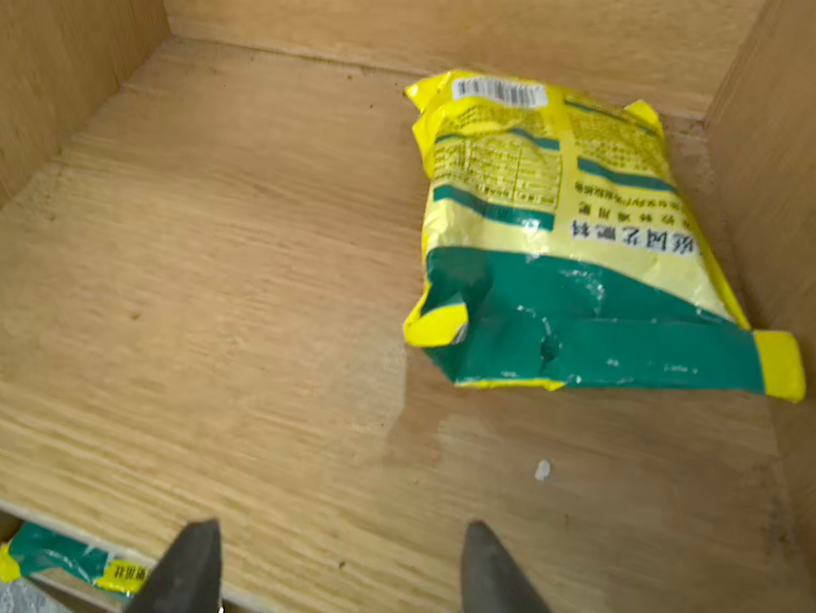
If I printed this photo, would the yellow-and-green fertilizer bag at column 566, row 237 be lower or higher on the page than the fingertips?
higher
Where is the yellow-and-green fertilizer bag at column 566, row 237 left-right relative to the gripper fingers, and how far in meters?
0.072 meters to the right
